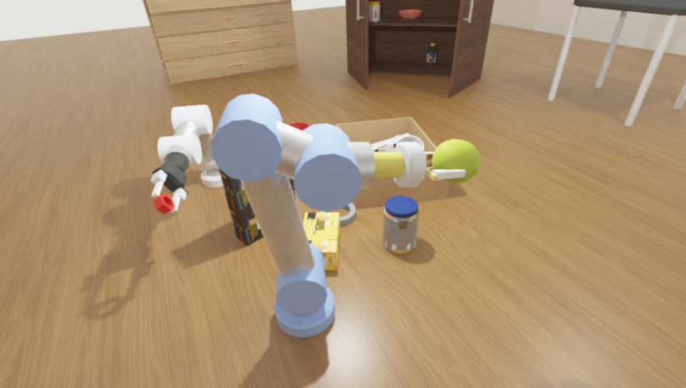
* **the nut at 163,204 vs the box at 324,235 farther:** the box
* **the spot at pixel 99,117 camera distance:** 1878mm
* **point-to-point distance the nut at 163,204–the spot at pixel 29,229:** 657mm
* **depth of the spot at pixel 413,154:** 582mm
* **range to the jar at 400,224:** 896mm
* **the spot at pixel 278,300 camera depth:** 699mm
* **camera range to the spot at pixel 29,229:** 1101mm
